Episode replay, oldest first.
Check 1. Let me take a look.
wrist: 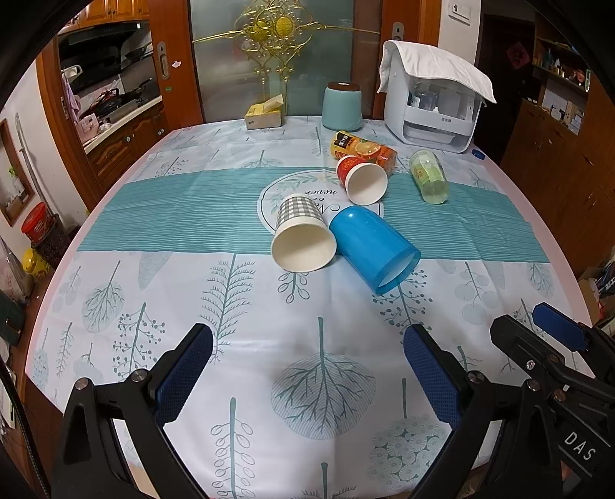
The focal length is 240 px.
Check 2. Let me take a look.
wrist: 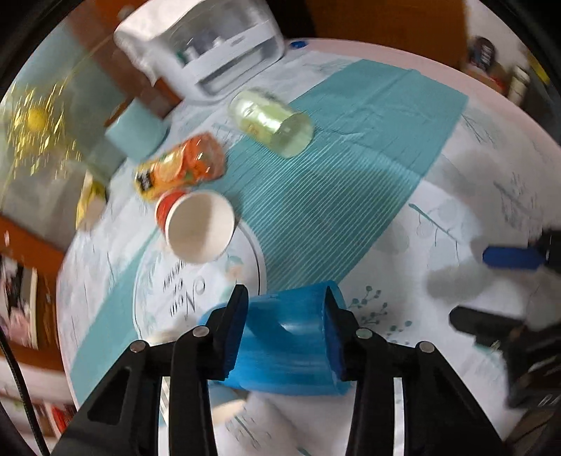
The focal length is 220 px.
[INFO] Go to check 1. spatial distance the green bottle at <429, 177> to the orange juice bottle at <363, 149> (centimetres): 13
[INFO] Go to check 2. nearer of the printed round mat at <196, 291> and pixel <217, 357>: pixel <217, 357>
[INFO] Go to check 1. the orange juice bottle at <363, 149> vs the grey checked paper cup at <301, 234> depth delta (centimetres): 15
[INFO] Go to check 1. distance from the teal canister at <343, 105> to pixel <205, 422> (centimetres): 68
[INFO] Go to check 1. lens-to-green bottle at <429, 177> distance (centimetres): 35
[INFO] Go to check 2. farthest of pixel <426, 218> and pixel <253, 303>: pixel <426, 218>
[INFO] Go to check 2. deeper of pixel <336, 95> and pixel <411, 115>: pixel <336, 95>
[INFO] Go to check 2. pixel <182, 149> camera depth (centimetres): 22
